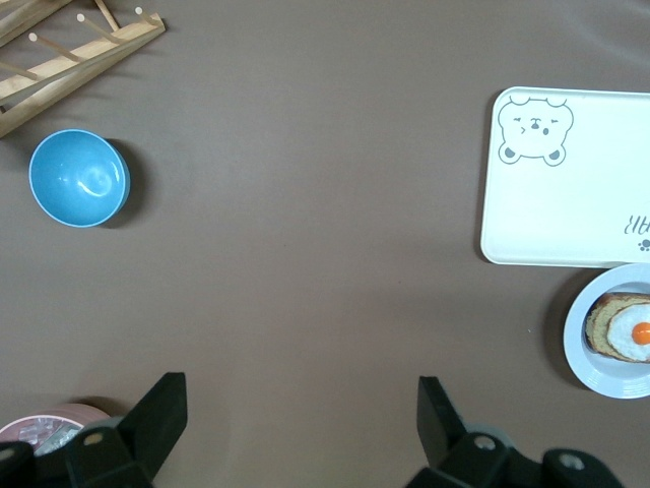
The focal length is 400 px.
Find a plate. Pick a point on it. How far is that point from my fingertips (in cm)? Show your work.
Where the fingertips would meet: at (303, 397), depth: about 16.4 cm
Plate: at (567, 197), depth: about 60.9 cm
Ahead = object depth - fingertip depth = 60.9 - 16.4 = 44.5 cm
Right of the fingertips: about 38.3 cm
Down from the fingertips: about -14.1 cm
Total distance = sqrt(ahead^2 + right^2 + down^2) = sqrt(44.5^2 + 38.3^2 + (-14.1)^2) = 60.4 cm
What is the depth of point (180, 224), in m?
0.61
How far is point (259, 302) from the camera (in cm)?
62.6
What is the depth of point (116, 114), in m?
0.59
